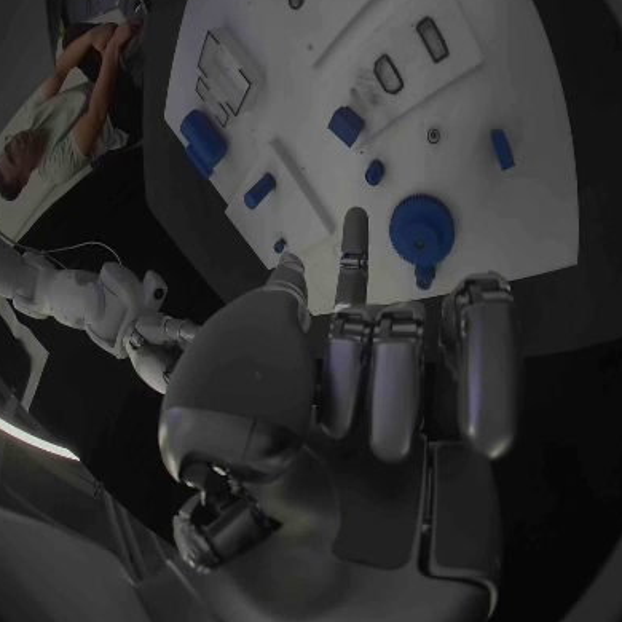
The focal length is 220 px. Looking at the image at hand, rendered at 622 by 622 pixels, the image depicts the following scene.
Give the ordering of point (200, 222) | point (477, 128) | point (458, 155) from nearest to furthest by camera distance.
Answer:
point (477, 128) < point (458, 155) < point (200, 222)

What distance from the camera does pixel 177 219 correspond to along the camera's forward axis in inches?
17.17

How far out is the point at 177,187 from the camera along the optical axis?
351 millimetres

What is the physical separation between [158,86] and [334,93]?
28.9 cm

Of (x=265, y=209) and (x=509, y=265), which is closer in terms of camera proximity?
(x=509, y=265)

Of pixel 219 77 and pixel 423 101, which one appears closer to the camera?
pixel 423 101

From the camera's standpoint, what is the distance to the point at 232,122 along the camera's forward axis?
7.91 inches

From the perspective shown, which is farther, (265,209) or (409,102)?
(265,209)

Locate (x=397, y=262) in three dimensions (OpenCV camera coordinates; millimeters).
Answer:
(94, -41, 223)

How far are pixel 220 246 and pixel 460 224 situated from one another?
1.311ft

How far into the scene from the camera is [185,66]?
16.8 cm

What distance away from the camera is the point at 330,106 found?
141 mm

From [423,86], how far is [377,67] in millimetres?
34

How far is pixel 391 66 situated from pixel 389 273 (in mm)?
171

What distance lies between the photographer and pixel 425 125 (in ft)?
0.404

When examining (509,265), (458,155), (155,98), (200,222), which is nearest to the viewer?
(458,155)

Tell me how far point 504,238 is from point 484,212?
2.9cm

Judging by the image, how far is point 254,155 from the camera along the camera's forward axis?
0.220m

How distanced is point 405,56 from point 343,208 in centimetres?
13.1

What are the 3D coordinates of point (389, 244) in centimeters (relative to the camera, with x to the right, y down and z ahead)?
(8.2, -5.4, 21.3)

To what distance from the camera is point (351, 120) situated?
13.1 centimetres

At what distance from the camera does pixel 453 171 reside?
0.438ft

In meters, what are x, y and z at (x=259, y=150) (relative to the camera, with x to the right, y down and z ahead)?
(-0.059, -0.142, 0.213)
